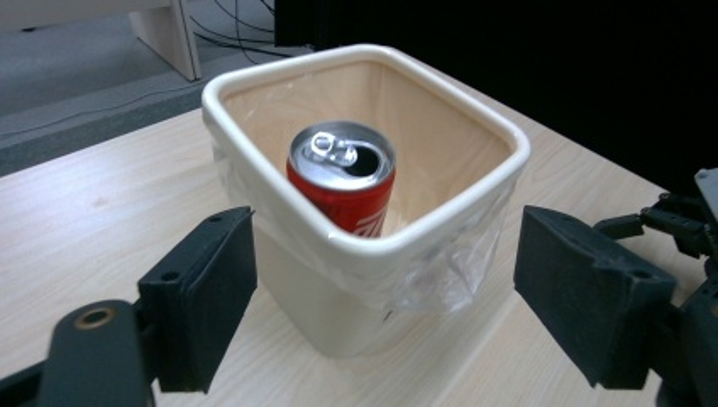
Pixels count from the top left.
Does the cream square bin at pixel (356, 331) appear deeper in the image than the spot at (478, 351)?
no
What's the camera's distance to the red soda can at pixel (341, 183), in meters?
approx. 0.175 m
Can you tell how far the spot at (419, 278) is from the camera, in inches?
approx. 8.0 in
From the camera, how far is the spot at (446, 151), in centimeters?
approx. 28.0 cm
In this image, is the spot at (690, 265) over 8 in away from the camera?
yes
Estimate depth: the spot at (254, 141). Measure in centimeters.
approx. 26.3 cm
